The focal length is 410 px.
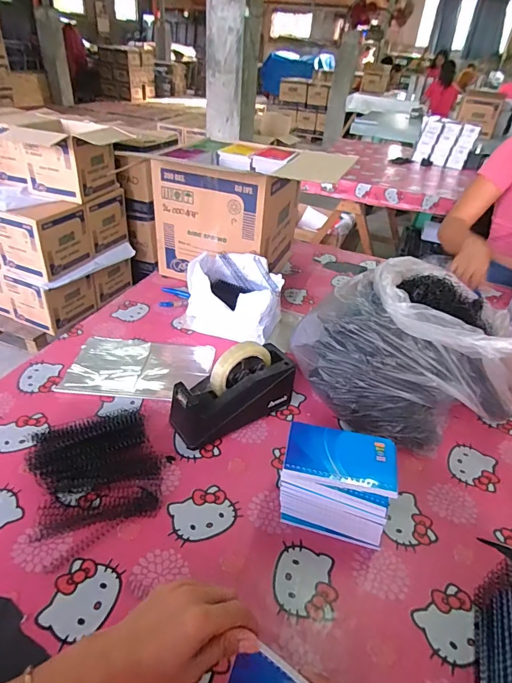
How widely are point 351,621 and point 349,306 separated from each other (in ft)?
1.42

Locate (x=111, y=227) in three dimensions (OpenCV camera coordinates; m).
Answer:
(-0.847, -0.668, 2.407)

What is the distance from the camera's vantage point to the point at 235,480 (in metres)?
0.60

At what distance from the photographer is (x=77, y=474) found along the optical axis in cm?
57.9

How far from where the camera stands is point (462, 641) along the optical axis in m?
0.46

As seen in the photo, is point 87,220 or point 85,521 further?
point 87,220

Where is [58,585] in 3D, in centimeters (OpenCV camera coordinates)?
(-22.8, 28.1, 47.5)

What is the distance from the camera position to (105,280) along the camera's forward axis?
8.155ft

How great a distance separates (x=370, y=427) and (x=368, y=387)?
0.221 ft

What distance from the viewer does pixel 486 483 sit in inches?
25.03

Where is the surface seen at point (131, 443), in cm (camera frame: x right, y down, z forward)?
(-18.9, 15.5, 62.2)

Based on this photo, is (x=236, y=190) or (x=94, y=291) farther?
(x=94, y=291)

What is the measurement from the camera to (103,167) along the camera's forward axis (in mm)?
2228

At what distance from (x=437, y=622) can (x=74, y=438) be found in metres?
0.52

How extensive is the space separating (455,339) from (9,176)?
262.7 cm

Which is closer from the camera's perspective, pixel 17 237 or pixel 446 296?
pixel 446 296

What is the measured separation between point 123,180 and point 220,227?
174.0cm

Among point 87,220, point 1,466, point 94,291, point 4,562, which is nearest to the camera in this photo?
point 4,562

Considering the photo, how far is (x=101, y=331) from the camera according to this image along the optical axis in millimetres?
895

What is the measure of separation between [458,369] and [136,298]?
0.73 m

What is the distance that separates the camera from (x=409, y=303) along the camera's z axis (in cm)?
61.1

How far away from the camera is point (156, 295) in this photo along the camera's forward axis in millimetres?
1025

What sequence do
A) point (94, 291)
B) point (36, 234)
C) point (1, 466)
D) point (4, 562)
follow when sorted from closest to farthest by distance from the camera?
point (4, 562) → point (1, 466) → point (36, 234) → point (94, 291)
